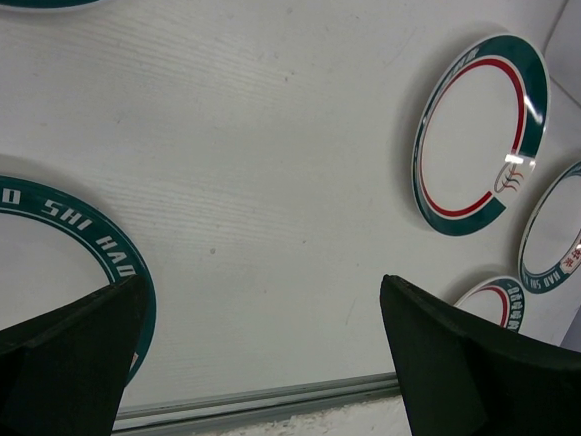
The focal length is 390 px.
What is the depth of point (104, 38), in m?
0.225
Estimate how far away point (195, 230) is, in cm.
29.7
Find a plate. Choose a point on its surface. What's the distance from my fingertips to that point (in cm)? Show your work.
Where the fingertips would meet: pixel (262, 283), depth ≈ 14.9 cm
Plate: pixel (482, 124), depth ≈ 40.3 cm
Ahead = object depth − fingertip depth = 40.3 − 14.9 = 25.4 cm
Right of the fingertips ≈ 21.9 cm
Down from the fingertips ≈ -13.7 cm
Total distance = √(ahead² + right² + down²) = √(25.4² + 21.9² + (-13.7)²) = 36.2 cm
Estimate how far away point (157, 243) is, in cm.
28.6
